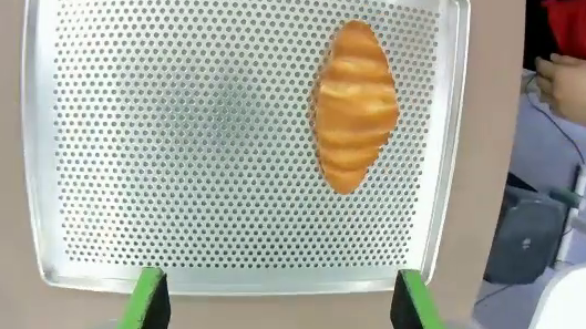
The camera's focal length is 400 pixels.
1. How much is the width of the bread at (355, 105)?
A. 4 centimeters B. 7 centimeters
B. 7 centimeters
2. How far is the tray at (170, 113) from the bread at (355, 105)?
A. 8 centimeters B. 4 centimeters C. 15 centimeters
C. 15 centimeters
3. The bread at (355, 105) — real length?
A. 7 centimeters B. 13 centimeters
B. 13 centimeters
